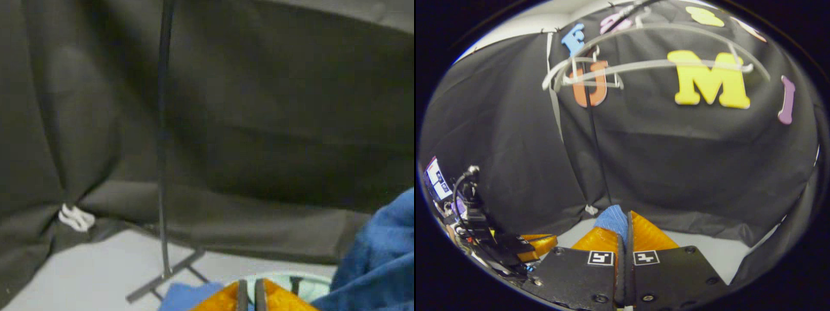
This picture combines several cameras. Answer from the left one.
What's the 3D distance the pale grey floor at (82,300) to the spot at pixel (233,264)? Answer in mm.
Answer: They're about 476 millimetres apart.
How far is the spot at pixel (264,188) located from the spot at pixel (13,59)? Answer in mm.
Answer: About 760 millimetres apart.
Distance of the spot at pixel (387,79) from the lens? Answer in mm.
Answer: Roughly 611 millimetres from the viewpoint.
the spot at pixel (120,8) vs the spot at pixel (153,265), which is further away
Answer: It's the spot at pixel (153,265).
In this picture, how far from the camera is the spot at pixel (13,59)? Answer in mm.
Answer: Around 674 millimetres.
